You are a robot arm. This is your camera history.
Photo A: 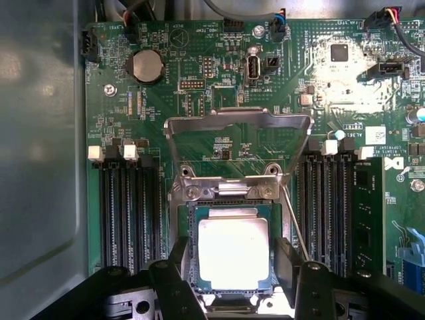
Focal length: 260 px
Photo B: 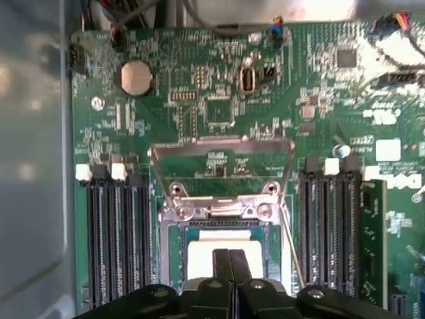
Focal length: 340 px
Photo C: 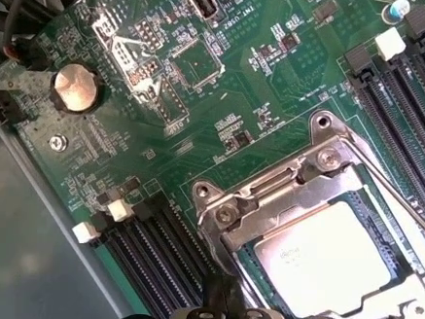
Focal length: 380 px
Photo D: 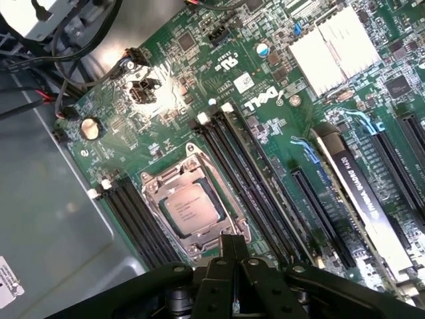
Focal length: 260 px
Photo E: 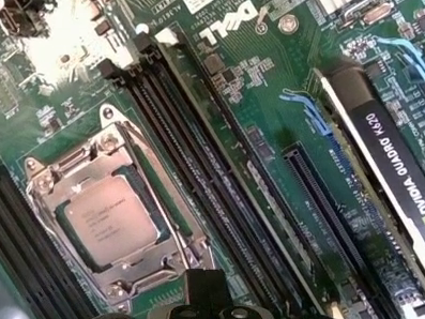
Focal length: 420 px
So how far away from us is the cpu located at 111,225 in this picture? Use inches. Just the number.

8.4

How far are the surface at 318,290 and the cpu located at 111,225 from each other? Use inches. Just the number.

4.1

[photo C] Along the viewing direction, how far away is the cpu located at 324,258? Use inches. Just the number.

6.0

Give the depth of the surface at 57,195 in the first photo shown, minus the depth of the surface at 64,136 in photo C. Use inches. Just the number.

-1.3

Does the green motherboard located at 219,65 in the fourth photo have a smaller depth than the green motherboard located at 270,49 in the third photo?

No

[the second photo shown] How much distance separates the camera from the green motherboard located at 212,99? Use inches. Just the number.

7.9

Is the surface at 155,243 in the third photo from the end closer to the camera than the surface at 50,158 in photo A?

No

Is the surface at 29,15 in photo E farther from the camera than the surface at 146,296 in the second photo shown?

Yes

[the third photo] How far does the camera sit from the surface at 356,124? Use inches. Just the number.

5.9

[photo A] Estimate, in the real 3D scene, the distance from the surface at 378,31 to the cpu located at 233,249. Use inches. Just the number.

6.6

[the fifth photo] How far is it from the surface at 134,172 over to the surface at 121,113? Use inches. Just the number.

1.2

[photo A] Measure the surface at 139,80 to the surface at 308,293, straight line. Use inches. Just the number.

5.7

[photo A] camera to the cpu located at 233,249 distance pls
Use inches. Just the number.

6.3

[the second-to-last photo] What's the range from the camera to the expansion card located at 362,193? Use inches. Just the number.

5.3

